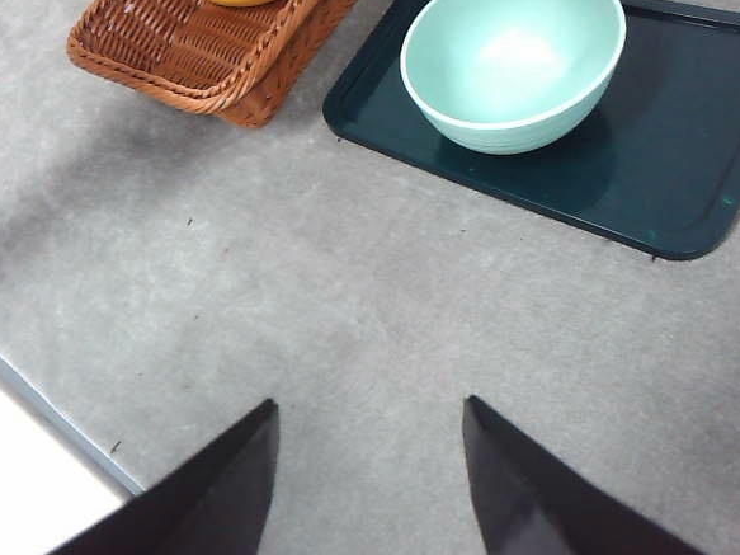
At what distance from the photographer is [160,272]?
0.40 m

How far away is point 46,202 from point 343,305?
285 mm

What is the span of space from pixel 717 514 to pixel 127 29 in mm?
510

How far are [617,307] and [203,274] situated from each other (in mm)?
256

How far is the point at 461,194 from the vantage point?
13.91 inches

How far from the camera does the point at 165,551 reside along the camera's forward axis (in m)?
0.07

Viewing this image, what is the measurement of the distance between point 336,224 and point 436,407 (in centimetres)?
13.6

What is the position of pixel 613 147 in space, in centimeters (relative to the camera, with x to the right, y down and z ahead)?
(14.0, -7.5, 33.2)

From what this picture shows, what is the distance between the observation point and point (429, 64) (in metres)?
0.35

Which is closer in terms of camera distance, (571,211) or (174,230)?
(571,211)

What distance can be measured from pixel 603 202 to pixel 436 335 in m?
0.12

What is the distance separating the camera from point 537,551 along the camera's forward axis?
82 millimetres

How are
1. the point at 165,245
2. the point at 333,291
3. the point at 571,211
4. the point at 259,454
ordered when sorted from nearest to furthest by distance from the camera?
the point at 259,454, the point at 571,211, the point at 333,291, the point at 165,245

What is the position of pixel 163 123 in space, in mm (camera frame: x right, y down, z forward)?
(-167, -124, 462)

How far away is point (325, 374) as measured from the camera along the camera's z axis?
0.33m

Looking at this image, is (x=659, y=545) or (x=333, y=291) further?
(x=333, y=291)

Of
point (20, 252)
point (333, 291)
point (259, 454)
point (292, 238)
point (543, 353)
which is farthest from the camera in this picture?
point (20, 252)

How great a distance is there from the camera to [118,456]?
1.141 ft

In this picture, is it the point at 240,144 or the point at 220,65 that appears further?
the point at 220,65

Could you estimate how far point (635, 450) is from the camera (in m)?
0.27

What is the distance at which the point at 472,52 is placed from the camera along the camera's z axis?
37.0 centimetres

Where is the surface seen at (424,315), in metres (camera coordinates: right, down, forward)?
(0.031, 0.022, 0.326)

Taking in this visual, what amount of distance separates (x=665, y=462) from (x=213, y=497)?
9.56 inches
